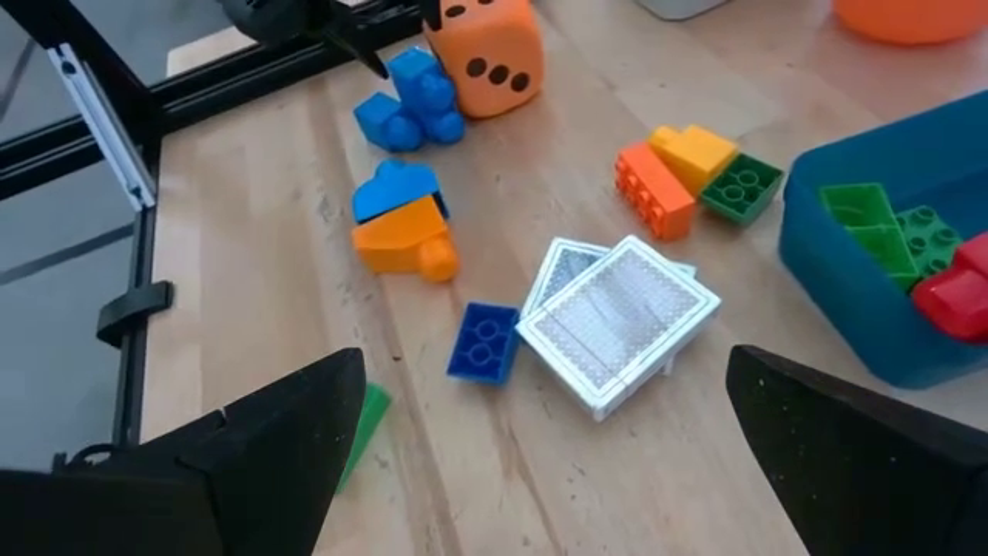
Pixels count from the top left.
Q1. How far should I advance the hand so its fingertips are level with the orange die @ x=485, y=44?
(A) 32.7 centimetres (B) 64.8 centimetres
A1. (A)

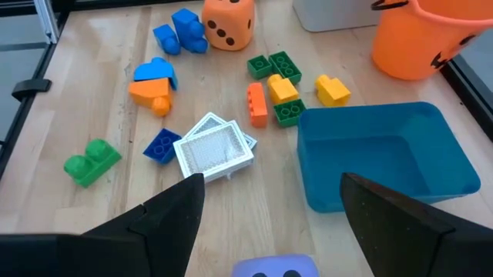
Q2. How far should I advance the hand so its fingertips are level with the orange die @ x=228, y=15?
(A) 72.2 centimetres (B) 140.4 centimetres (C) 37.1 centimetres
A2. (C)

